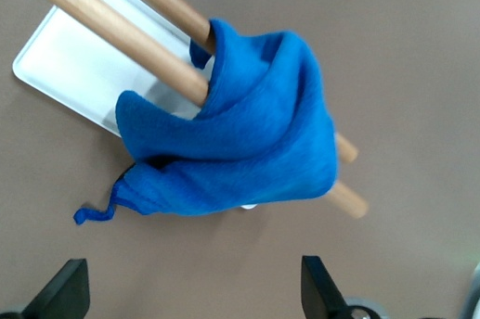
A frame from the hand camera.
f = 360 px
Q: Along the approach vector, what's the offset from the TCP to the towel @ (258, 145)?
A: 3.5 cm
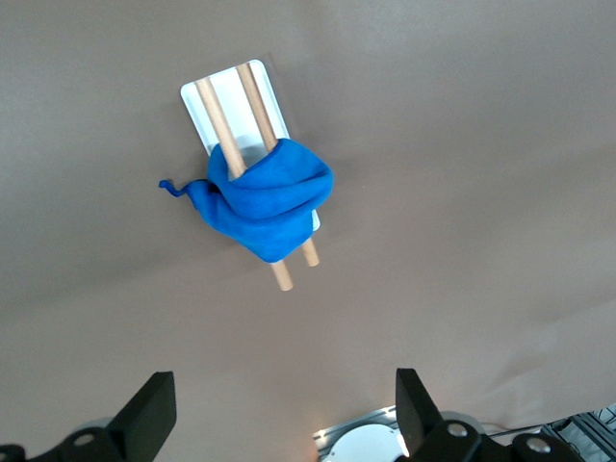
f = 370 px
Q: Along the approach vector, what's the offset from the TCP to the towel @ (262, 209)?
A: 21.9 cm
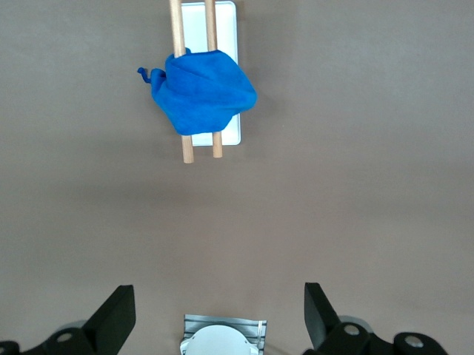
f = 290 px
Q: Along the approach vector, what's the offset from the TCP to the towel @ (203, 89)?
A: 23.9 cm
